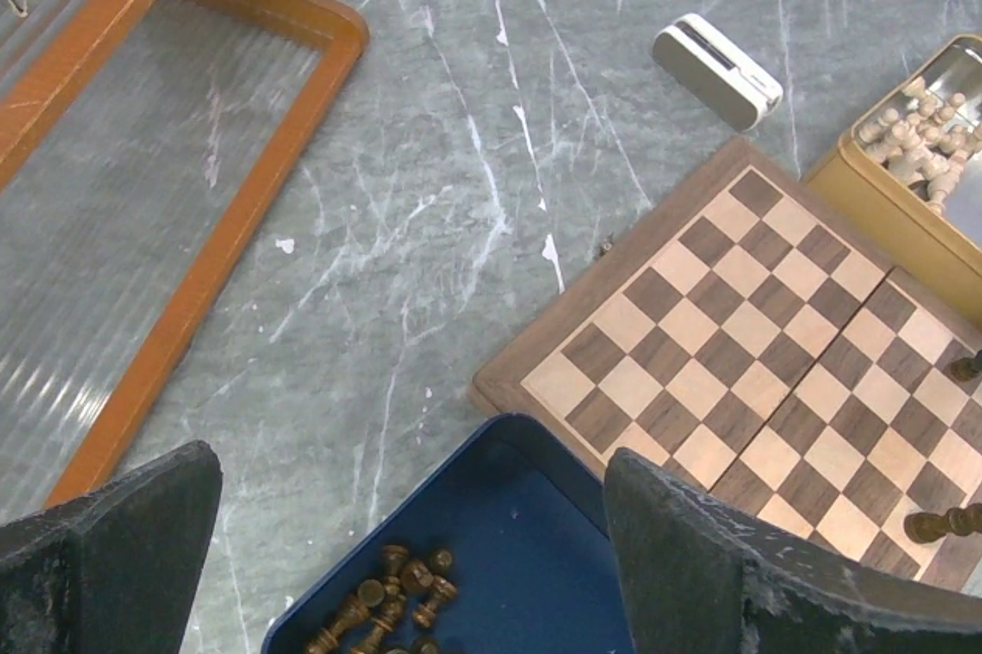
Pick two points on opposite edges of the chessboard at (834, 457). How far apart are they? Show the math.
Actual span ~ 28.7 cm
Endpoints: (599, 261), (970, 570)
Span in the image = sqrt((970 - 599)**2 + (570 - 261)**2) = 483 px
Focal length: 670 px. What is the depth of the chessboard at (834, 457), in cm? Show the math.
Distance from the camera = focal length * actual span / span in the image = 670 * 28.7 / 483 = 39.8 cm
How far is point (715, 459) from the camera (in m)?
0.395
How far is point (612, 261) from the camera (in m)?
0.437
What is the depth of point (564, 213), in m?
0.475
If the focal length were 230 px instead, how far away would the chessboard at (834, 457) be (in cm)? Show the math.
Distance from the camera = focal length * actual span / span in the image = 230 * 28.7 / 483 = 13.7 cm
